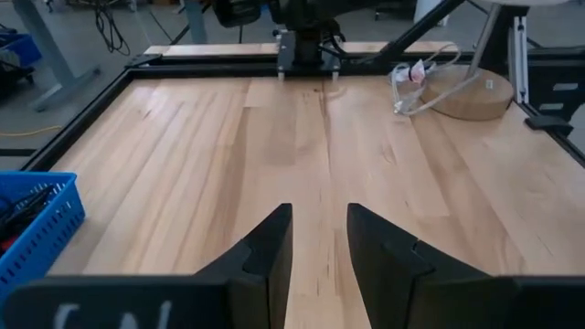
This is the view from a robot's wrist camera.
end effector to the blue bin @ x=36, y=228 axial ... 5 inches
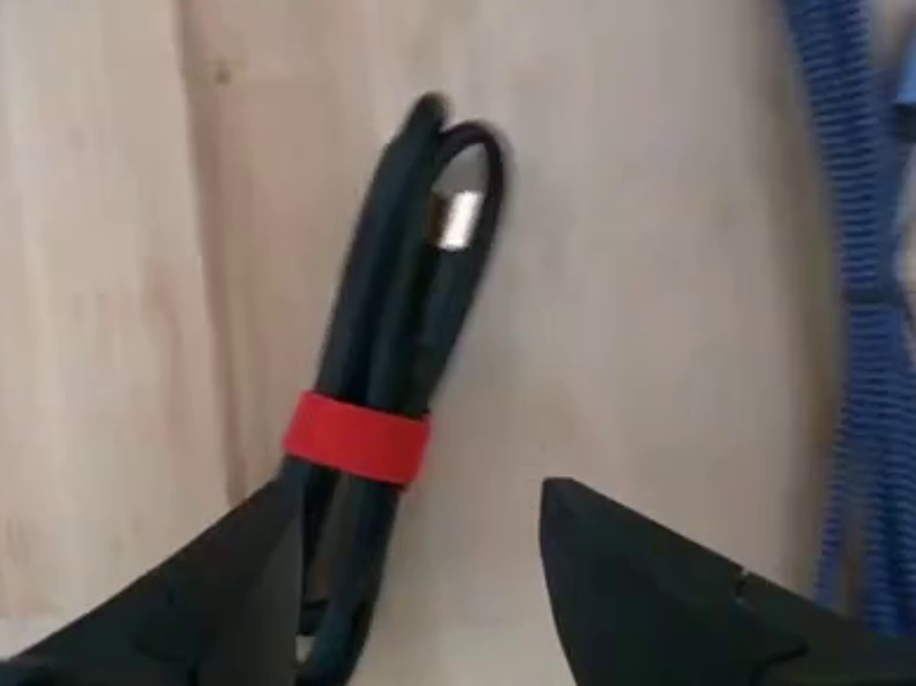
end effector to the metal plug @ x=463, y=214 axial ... 3 inches
